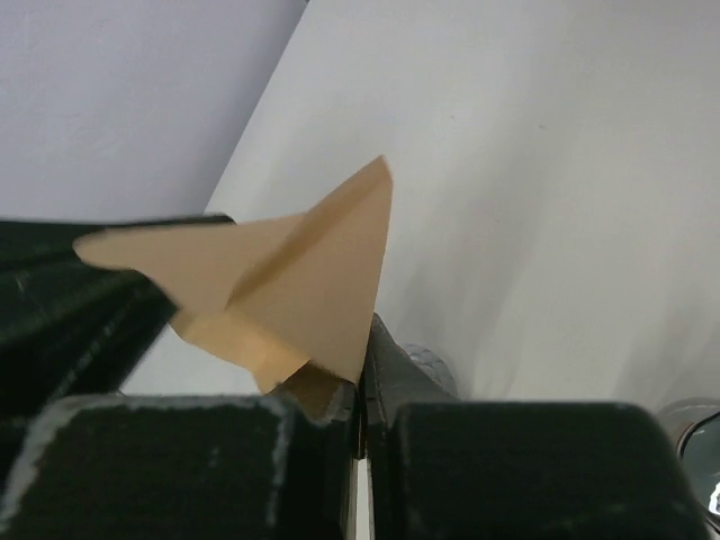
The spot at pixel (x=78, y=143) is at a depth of 58 cm.
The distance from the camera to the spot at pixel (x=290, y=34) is 77 cm.
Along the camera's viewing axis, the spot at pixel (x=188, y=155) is 70 cm out.
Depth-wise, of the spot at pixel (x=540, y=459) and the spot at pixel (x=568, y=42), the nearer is the spot at pixel (x=540, y=459).
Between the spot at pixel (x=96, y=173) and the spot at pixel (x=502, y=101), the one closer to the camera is the spot at pixel (x=502, y=101).
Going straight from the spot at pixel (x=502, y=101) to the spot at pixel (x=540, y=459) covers 54 cm.
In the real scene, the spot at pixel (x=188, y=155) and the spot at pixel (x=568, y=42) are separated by 55 cm, point to point.
